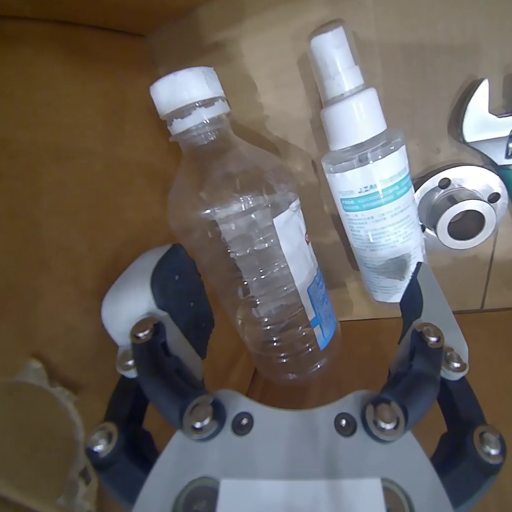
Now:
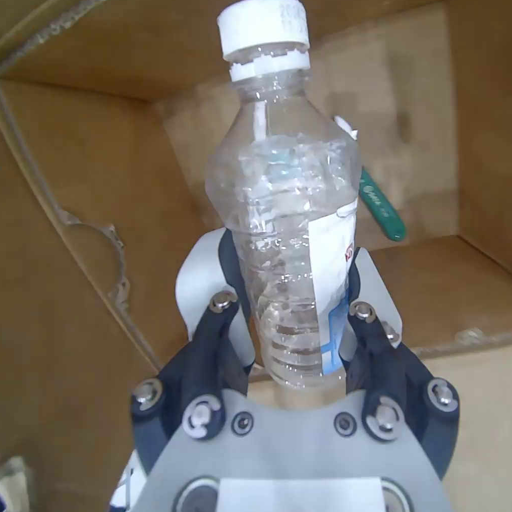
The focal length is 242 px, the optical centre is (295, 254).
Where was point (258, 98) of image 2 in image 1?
moved
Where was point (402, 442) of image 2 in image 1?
on the gripper
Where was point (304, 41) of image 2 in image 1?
moved
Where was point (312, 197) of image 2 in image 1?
moved
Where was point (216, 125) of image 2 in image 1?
[259, 73]
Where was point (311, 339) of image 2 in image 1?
moved
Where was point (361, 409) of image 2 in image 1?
on the gripper
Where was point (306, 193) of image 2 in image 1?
moved
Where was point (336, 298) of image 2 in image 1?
moved
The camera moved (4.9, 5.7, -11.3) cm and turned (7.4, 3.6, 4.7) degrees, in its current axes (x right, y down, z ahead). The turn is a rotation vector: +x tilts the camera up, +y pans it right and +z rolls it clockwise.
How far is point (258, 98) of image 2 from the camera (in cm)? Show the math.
Same point in image 1: it moved, so can't triangulate
Estimated depth ≈ 8.8 cm
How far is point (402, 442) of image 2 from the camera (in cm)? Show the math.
Same point in image 1: it moves with the camera, so can't triangulate
Estimated depth ≈ 5.5 cm
